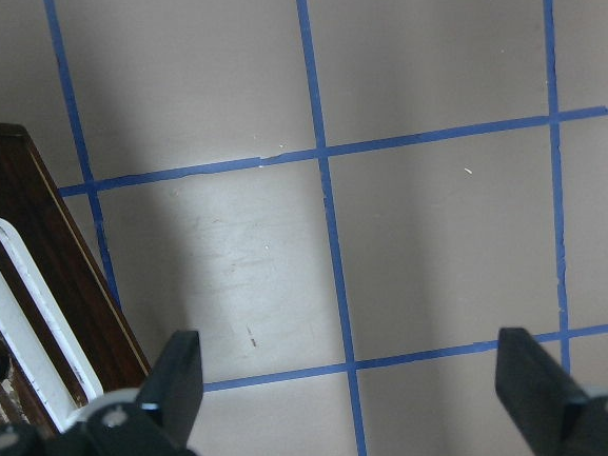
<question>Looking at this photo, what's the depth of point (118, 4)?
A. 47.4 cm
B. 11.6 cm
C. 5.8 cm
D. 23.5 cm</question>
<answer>A</answer>
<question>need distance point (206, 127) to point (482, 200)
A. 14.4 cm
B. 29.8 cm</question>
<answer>B</answer>
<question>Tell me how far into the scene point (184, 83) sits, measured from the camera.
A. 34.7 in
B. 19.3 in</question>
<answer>B</answer>
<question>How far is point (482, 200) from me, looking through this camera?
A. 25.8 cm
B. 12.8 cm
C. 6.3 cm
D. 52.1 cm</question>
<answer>D</answer>
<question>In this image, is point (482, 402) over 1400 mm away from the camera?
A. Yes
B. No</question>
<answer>B</answer>
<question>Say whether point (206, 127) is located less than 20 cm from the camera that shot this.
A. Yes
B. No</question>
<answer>B</answer>
